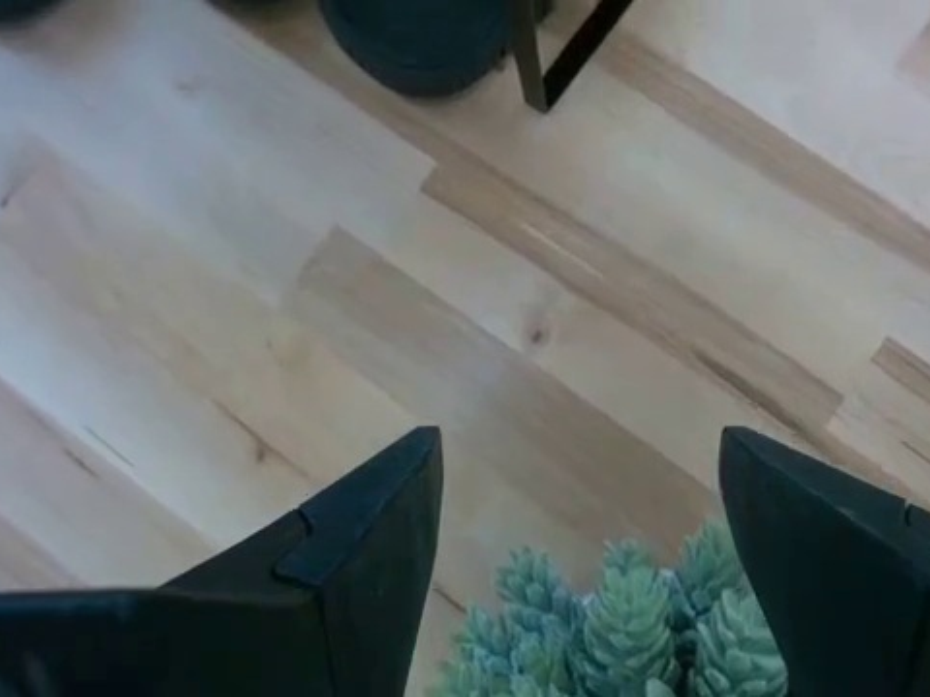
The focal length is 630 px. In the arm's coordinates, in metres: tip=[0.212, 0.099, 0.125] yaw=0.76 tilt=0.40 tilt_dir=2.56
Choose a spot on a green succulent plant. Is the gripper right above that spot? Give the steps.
Green succulent plant: at (624, 657)
Where the gripper would land: (600, 405)
Gap right in the image ≈ 0.005 m
Gap up in the image ≈ -0.049 m
Image right, in the arm's axes = (cos(yaw), sin(yaw)) = (cos(0.76), sin(0.76)) = (0.725, 0.689)
Image up, in the arm's axes = (-sin(yaw), cos(yaw)) = (-0.689, 0.725)
Move = gap right · image right + gap up · image up = 0.005 · (0.725, 0.689) + (-0.049) · (-0.689, 0.725) = (0.037, -0.032) m
New position = tip + move = (0.212, 0.099) + (0.037, -0.032) = (0.249, 0.067) m
Length of the move = √(0.037² + (-0.032)²) = 0.049 m
Lined up (within 0.02 m)? 0.049 ≥ 0.02, so no
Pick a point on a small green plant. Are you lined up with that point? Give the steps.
Small green plant: at (663, 637)
Where the gripper would land: (600, 405)
Gap right in the image ≈ 0.014 m
Gap up in the image ≈ -0.046 m
Image right, in the arm's axes = (cos(yaw), sin(yaw)) = (cos(0.76), sin(0.76)) = (0.725, 0.689)
Image up, in the arm's axes = (-sin(yaw), cos(yaw)) = (-0.689, 0.725)
Move = gap right · image right + gap up · image up = 0.014 · (0.725, 0.689) + (-0.046) · (-0.689, 0.725) = (0.042, -0.024) m
New position = tip + move = (0.212, 0.099) + (0.042, -0.024) = (0.254, 0.075) m
Length of the move = √(0.042² + (-0.024)²) = 0.048 m
Lined up (within 0.02 m)? 0.048 ≥ 0.02, so no
